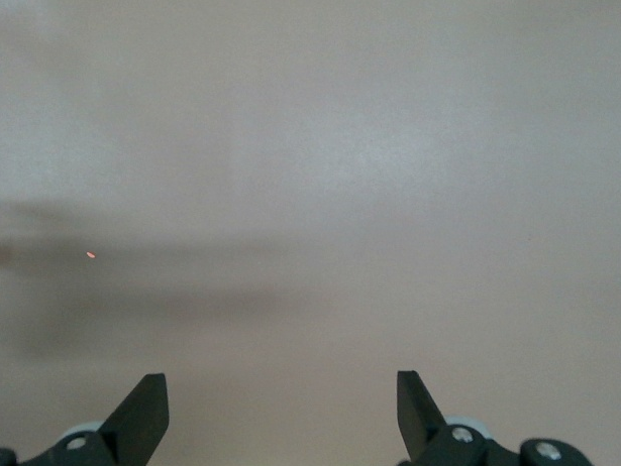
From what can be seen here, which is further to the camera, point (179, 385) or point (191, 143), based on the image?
point (179, 385)

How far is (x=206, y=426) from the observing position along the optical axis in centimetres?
64.7

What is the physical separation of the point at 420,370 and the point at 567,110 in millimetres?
467

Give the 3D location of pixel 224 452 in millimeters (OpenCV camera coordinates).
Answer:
(-145, 372, 653)

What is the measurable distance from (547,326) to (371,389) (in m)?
0.31

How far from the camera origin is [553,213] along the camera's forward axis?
0.61 m

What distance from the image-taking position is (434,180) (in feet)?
1.99

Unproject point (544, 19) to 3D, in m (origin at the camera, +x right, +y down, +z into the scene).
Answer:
(0.348, -0.317, 0.578)

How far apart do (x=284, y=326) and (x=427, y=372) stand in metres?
0.25

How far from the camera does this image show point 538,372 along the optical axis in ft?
2.10

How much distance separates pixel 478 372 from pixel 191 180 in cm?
55.7

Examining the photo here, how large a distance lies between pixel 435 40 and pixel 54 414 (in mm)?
855

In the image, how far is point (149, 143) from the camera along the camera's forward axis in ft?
1.96

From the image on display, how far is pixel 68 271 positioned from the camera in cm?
61.7

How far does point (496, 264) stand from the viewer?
0.62 m

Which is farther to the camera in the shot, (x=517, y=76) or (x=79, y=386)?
(x=79, y=386)

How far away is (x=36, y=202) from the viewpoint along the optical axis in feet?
1.99

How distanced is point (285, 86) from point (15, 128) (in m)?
0.42

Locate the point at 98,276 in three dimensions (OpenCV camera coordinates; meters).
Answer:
(-0.339, 0.070, 0.618)

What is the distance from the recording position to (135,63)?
0.58 m

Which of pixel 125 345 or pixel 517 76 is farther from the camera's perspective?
pixel 125 345
